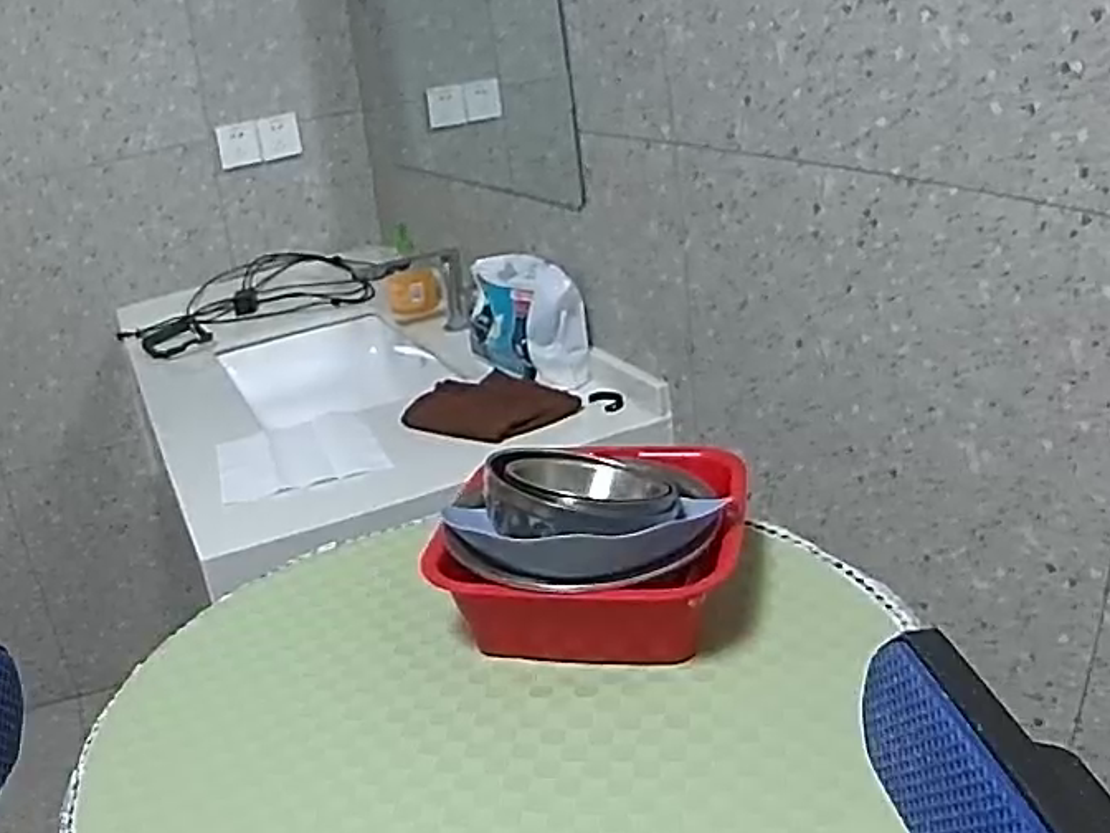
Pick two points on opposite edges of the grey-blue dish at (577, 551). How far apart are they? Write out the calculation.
Real size ≈ 15.8 cm
Opposite edges: (465, 543), (701, 540)
Apparent size = √((701 - 465)² + (543 - 540)²) = 236 px
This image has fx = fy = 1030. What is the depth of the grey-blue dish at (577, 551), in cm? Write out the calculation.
Distance from the camera = focal length × real size / apparent size = 1030 × 15.8 / 236 = 69.0 cm
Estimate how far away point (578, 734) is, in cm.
61.8
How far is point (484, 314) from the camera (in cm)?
147.8
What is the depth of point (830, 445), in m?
0.96
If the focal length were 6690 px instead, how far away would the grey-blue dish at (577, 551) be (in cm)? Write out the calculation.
Distance from the camera = focal length × real size / apparent size = 6690 × 15.8 / 236 = 447.9 cm
